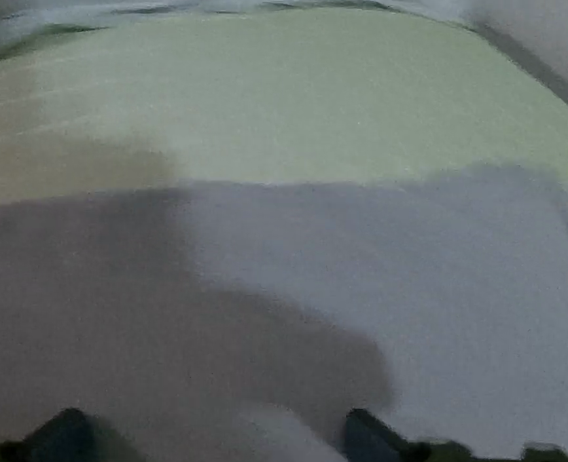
> Tell me the depth offset from the spot at pixel (x=292, y=396) to the spot at pixel (x=131, y=281). In inches, please. Leave out the unit.
1.0
> Tell me the depth offset from the spot at pixel (x=63, y=276) to the spot at pixel (x=387, y=196). In inches, please. Leave out the unit.
2.4
> Tell me the depth offset from the spot at pixel (x=546, y=440) to the spot at pixel (x=140, y=110). In inches, please. Leave out the unit.
4.7
> Determine the distance from the spot at pixel (x=493, y=17) to the spot at pixel (x=387, y=196). In inches, please. Leave out the unit.
16.7
> The spot at pixel (x=493, y=17) is less than 50 inches from camera, true? (yes/no)
Yes
> Find the distance between the spot at pixel (x=131, y=281) and the spot at pixel (x=140, y=110). In inches, please. Leave out the unit.
5.3
